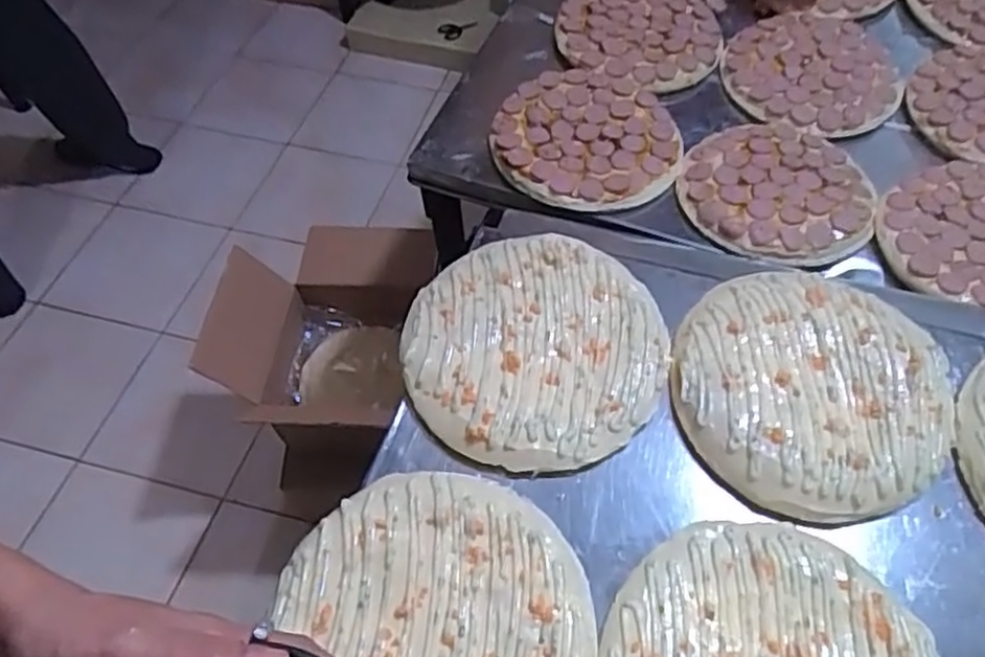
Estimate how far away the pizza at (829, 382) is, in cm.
53.5
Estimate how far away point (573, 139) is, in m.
0.750
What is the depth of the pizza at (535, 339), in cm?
55.4
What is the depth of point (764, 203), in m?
0.730
